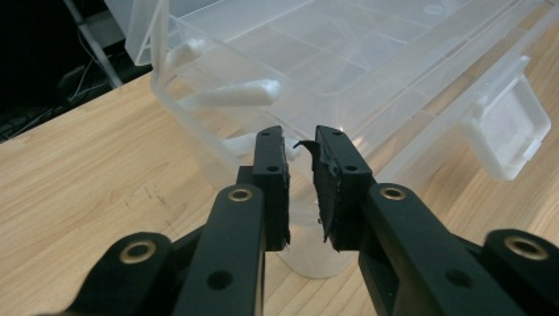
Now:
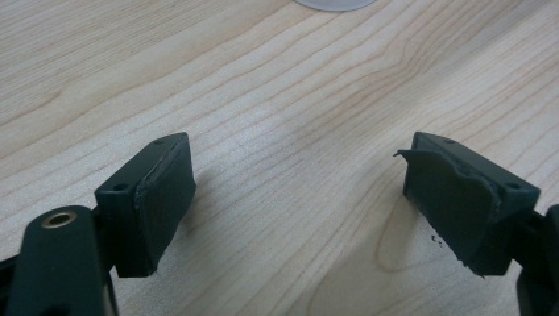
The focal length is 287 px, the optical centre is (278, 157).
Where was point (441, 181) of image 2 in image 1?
on the gripper
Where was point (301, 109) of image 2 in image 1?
out of view
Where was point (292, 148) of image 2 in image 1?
out of view
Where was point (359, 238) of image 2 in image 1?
out of view
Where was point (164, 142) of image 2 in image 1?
on the gripper
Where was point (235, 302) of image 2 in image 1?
out of view
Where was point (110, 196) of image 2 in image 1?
on the gripper
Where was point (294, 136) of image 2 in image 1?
out of view
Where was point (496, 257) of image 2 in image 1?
on the gripper
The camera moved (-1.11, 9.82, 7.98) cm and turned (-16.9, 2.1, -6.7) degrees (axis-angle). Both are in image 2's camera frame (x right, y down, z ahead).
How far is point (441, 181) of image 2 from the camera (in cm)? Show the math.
Match in image 1: it moves with the camera, so can't triangulate
Depth ~ 7.9 cm
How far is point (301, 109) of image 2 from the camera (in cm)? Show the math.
Match in image 1: out of view, so can't triangulate
Depth ~ 11.8 cm
